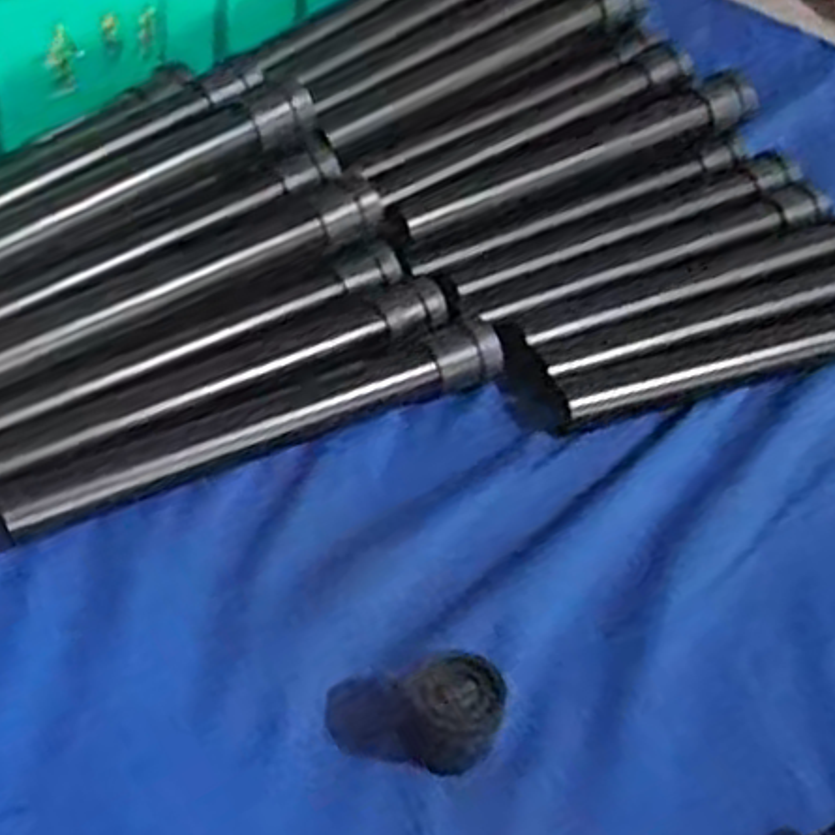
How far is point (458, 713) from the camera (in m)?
0.450
